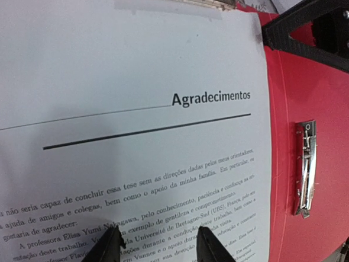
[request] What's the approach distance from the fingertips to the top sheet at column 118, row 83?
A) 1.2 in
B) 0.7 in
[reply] A
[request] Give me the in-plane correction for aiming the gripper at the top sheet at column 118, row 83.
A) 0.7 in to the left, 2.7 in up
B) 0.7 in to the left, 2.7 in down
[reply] A
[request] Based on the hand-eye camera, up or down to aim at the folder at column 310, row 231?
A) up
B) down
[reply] B
